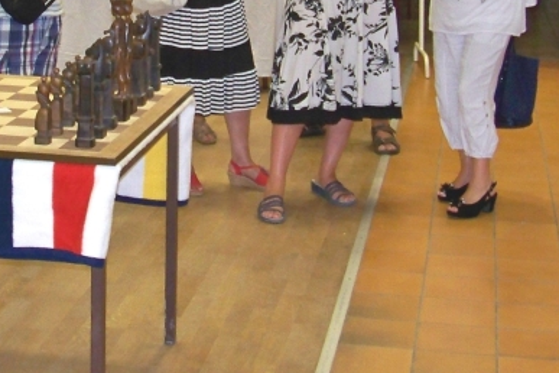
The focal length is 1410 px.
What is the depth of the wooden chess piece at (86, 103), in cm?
346.4
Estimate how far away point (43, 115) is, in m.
3.355
